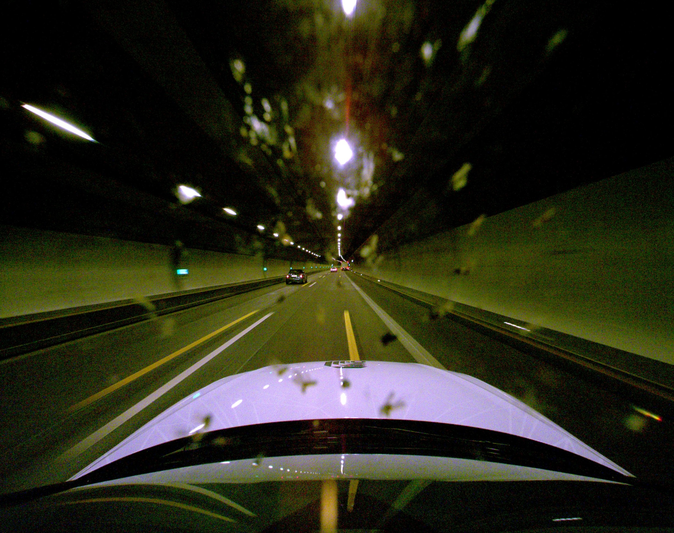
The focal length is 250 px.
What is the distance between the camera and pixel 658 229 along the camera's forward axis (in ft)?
12.9

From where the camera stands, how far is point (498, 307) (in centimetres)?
744

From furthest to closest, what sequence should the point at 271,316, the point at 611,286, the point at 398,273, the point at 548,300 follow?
the point at 398,273 > the point at 271,316 > the point at 548,300 > the point at 611,286

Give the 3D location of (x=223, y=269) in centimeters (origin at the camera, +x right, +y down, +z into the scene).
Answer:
(-1120, 41, 2395)

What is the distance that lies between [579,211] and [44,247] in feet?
53.3

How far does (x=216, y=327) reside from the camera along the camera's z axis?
646 centimetres

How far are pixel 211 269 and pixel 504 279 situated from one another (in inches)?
837

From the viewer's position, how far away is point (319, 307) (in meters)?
9.46

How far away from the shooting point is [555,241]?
578 centimetres

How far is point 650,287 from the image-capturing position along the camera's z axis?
13.1 feet

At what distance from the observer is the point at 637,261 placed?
423 centimetres

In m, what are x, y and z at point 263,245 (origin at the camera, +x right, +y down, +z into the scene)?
(-10.27, -2.52, 32.94)

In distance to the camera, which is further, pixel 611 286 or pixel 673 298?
pixel 611 286

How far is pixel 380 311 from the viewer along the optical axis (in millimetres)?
8358

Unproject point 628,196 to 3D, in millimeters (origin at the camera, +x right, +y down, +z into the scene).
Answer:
(4840, -1136, 4262)

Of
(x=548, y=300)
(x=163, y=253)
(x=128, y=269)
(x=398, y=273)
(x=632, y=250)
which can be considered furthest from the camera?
(x=398, y=273)

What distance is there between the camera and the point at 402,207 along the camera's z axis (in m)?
14.4

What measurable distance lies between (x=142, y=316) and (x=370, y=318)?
270 inches

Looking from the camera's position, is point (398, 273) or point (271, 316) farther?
point (398, 273)

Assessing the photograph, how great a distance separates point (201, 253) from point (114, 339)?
15.8 meters

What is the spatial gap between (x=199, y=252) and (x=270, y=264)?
2085cm

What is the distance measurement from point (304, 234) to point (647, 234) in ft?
87.7

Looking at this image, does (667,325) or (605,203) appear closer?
(667,325)
